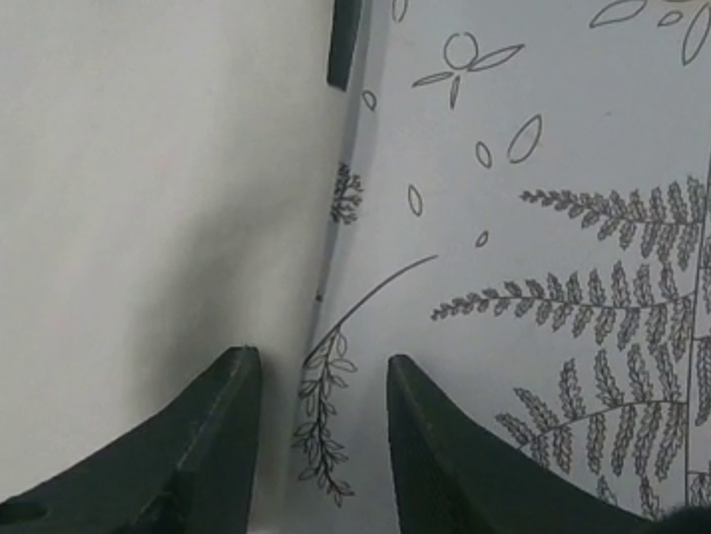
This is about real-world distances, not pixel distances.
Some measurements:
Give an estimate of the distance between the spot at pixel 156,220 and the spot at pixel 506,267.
6.7 cm

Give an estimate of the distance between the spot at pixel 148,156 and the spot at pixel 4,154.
3.1 cm

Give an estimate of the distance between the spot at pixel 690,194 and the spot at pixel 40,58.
12.6 cm

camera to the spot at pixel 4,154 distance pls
15.3 cm

